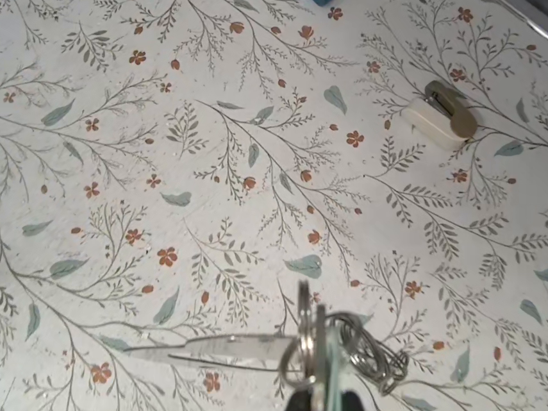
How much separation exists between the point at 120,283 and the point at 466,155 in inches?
13.27

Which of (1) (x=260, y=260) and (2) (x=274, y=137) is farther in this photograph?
(2) (x=274, y=137)

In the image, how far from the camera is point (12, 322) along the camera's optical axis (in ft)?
1.287

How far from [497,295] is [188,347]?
269 millimetres

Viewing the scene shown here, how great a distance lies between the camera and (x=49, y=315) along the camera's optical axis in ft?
1.286

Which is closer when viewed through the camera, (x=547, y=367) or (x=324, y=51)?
(x=547, y=367)

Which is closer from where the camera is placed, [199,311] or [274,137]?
[199,311]

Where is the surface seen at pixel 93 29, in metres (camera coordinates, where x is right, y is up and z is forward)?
(-0.187, 0.176, 0.468)

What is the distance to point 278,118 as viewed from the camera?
428 millimetres

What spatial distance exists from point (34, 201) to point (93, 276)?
0.089 metres

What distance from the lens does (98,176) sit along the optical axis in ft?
1.387

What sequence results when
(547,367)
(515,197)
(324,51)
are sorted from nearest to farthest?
(547,367), (515,197), (324,51)

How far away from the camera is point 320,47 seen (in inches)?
17.63

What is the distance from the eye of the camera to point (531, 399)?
34.6cm

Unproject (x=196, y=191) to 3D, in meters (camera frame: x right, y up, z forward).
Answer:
(-0.069, 0.014, 0.413)

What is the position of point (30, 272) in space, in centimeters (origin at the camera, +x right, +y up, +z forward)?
(-20.4, -5.1, 40.3)

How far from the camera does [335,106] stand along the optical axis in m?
0.428

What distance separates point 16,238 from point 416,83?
399 mm

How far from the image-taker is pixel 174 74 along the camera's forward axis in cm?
44.8

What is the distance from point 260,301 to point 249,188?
97 millimetres

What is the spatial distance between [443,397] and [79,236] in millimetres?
337

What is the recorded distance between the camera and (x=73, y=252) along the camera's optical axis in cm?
40.5

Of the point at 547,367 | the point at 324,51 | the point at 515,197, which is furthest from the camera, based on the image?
the point at 324,51
